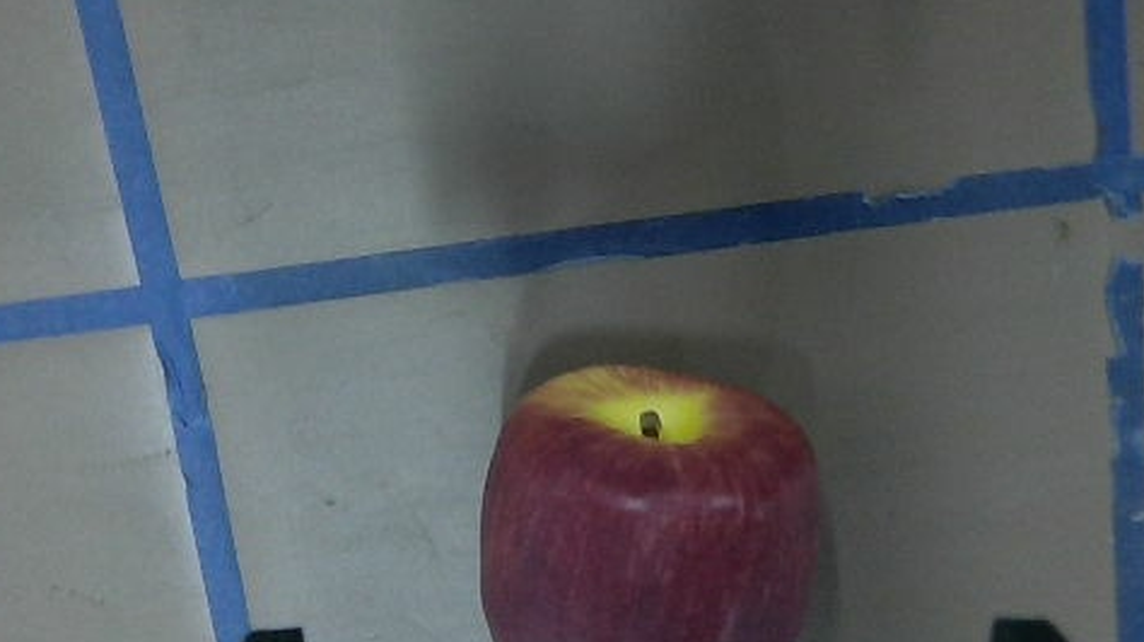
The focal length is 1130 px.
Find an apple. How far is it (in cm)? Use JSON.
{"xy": [652, 512], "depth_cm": 22.1}
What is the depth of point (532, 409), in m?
0.253
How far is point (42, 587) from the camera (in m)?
0.279
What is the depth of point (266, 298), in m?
0.262
